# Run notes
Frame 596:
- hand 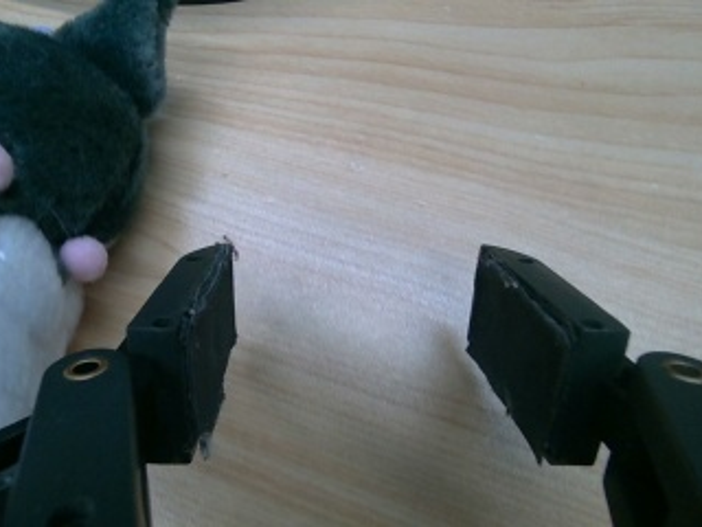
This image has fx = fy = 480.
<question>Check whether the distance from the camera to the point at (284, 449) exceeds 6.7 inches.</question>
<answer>No.</answer>
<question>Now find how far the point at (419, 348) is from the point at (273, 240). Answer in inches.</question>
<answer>1.8</answer>
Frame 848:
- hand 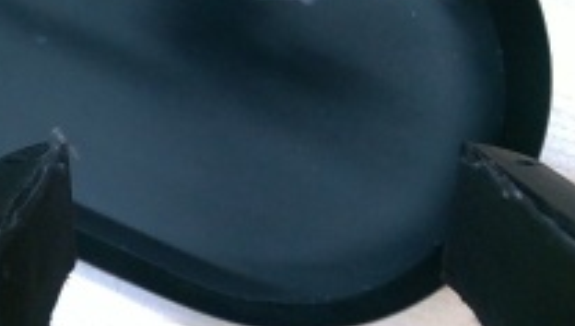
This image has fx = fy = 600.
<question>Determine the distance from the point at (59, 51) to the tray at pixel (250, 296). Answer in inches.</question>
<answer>4.3</answer>
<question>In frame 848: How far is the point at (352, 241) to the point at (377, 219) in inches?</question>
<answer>0.5</answer>
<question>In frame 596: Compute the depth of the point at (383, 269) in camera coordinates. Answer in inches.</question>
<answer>4.9</answer>
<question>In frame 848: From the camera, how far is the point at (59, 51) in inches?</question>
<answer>8.0</answer>
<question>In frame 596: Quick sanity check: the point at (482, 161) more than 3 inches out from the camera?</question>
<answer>Yes.</answer>
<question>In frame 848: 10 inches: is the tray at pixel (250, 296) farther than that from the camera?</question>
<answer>No.</answer>
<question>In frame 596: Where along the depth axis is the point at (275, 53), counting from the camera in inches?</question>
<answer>6.2</answer>
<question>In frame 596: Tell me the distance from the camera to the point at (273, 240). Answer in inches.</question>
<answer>5.0</answer>
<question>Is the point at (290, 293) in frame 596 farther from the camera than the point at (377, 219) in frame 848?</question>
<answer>No.</answer>
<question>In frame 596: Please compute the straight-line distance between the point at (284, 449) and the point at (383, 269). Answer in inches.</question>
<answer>1.9</answer>
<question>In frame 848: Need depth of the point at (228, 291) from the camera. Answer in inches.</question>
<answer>8.3</answer>
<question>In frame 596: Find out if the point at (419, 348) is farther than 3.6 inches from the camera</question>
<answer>Yes.</answer>
